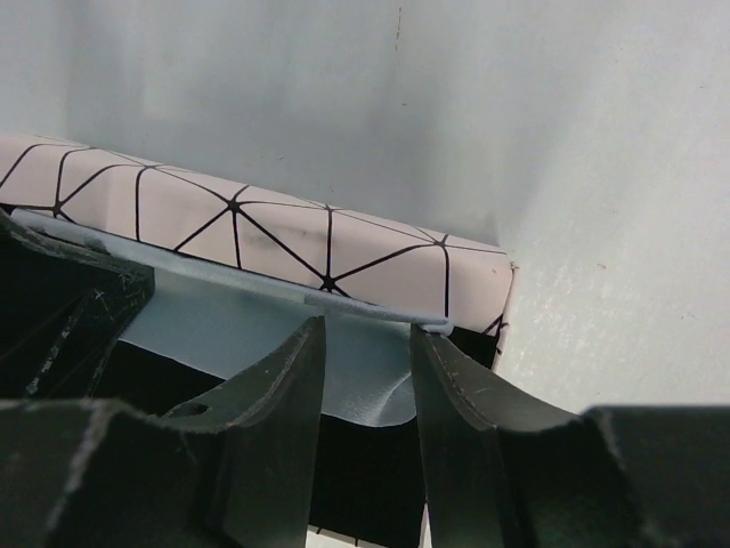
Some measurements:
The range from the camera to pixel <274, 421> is 7.4 cm.
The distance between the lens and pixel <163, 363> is 16.2 cm.
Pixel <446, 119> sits 14.3 cm from the camera.
